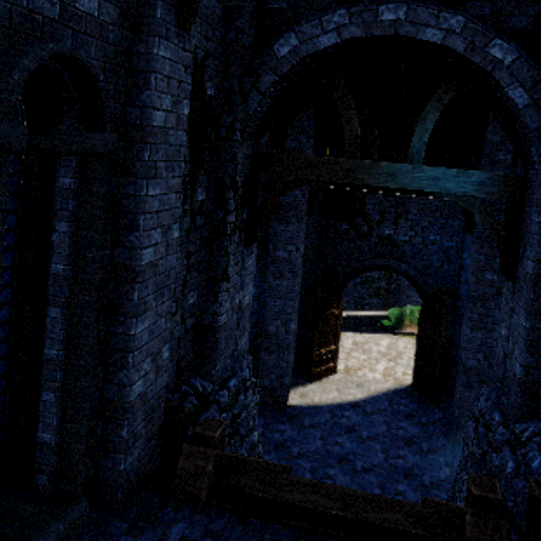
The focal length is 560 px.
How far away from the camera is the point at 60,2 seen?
4317mm

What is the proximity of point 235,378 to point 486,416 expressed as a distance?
4.06m

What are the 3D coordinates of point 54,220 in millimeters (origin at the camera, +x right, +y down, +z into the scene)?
(-1956, -491, 5056)

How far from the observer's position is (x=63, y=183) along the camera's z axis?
4969 millimetres

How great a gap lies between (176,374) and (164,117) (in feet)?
13.1

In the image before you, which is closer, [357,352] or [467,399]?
[467,399]

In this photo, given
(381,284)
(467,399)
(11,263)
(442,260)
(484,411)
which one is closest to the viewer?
(11,263)

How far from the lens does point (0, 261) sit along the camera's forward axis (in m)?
3.91

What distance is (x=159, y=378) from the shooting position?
23.0ft

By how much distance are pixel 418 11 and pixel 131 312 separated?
18.8ft

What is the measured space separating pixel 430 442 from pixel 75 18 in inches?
535

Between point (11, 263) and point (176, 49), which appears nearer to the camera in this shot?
point (11, 263)

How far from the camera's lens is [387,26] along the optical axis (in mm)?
7714

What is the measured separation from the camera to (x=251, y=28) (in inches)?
327

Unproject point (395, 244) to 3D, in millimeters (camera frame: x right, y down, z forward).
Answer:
(3955, -942, 17627)

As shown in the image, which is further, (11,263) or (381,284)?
(381,284)

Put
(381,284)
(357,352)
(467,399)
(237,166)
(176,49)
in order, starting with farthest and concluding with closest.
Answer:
(381,284), (357,352), (467,399), (237,166), (176,49)

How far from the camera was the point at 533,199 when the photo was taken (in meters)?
7.94

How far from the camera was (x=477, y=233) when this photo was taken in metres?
13.8

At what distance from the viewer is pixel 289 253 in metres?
15.1

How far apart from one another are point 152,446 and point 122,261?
2.46 metres

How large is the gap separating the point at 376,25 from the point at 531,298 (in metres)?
4.47

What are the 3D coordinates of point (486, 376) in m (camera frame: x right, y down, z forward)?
(5.39, 2.51, 14.48)
